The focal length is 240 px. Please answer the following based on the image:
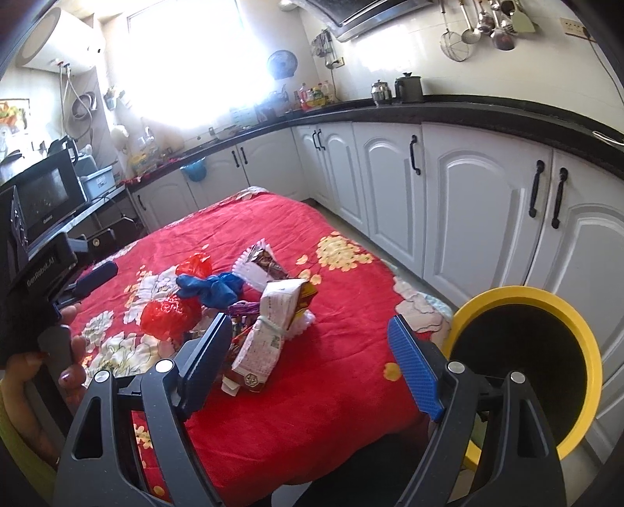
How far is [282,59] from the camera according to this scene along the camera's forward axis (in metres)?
1.648

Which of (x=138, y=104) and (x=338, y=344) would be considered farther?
(x=138, y=104)

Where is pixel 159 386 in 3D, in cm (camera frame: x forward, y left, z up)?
(6.2, 5.3, -4.5)

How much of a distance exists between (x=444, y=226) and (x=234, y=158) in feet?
4.626

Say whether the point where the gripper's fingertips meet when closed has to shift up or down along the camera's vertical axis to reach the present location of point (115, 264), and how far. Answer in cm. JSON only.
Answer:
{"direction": "up", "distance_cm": 2.8}

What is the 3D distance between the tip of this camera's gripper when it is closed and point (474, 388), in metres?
0.091

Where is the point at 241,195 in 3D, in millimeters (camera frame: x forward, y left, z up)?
(700, 210, 187)

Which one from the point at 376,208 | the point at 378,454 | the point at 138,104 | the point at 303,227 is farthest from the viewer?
the point at 138,104

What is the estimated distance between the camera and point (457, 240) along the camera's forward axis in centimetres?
62.1

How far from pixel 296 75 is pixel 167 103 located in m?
1.228

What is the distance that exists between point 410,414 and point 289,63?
97.72 inches

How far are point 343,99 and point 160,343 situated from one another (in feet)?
6.774

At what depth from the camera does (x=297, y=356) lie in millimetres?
222

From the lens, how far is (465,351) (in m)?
0.277

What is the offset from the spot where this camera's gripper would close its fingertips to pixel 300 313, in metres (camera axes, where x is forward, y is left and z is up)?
(0.103, 0.011, -0.021)

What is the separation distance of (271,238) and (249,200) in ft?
0.960

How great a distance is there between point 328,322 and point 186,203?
1.617 m

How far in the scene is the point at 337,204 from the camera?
1447mm

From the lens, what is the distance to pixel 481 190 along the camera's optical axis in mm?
467

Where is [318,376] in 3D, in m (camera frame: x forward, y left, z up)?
(0.199, -0.007, -0.109)

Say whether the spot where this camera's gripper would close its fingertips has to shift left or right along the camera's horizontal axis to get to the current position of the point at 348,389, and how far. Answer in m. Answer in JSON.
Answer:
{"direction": "right", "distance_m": 0.032}

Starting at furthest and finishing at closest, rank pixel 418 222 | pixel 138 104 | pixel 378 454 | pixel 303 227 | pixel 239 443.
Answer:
1. pixel 138 104
2. pixel 418 222
3. pixel 303 227
4. pixel 378 454
5. pixel 239 443

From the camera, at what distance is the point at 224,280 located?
1.004 ft

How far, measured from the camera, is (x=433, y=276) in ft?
2.644

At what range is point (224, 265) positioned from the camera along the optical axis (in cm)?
39.0

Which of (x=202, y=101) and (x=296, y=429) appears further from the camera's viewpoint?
(x=202, y=101)

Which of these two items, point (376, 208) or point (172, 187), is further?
point (172, 187)
